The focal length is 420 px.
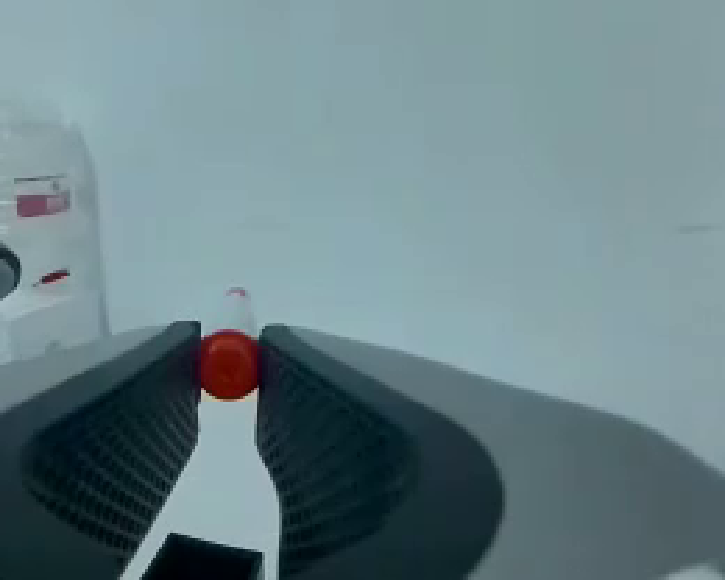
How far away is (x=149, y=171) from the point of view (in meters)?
0.862

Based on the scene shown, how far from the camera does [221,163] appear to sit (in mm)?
792

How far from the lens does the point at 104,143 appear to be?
889 mm

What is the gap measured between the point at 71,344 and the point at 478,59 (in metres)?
1.120

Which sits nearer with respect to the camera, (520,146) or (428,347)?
(520,146)

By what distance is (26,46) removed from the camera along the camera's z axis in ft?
2.946

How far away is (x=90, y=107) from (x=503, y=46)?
3.234 feet

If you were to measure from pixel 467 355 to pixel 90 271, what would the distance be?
92.4 cm

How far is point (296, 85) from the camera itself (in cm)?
69.4

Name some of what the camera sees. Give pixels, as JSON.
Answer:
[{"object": "red cap", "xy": [227, 366]}]

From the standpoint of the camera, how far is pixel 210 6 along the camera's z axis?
0.686 metres

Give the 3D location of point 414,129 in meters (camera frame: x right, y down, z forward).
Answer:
(0.092, -0.250, 0.661)

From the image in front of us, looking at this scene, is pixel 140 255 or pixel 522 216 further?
pixel 140 255

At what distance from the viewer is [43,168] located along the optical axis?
0.815 m

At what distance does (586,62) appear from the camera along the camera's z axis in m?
0.550

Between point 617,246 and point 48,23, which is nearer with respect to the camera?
point 617,246

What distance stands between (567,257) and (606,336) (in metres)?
0.137

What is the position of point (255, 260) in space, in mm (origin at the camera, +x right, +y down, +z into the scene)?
(-210, -52, 835)
